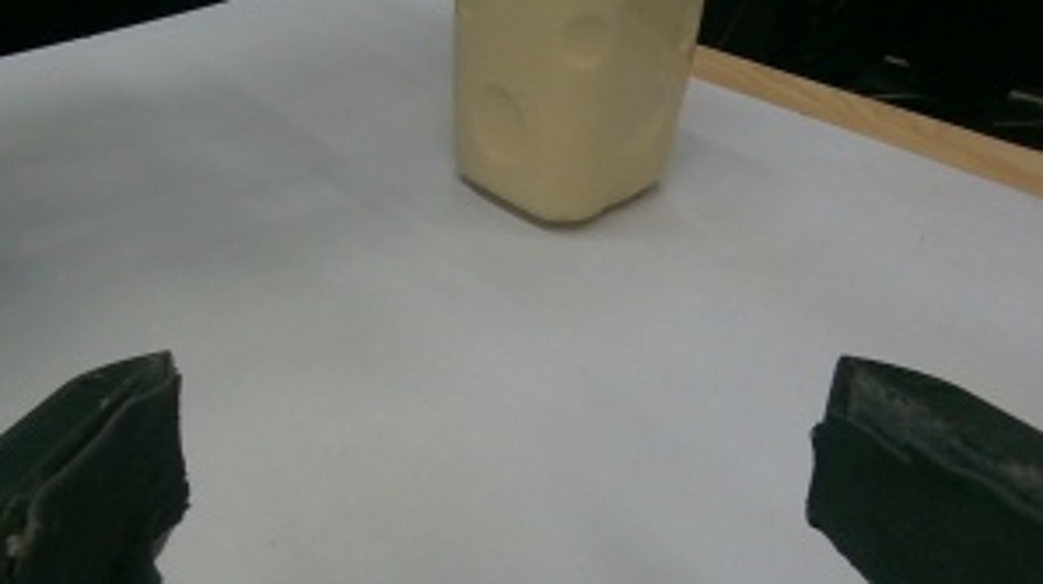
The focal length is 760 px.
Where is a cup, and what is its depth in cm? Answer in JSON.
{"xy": [575, 33], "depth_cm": 27.3}
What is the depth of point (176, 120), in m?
0.43
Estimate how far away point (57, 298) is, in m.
0.31
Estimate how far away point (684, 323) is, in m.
0.29
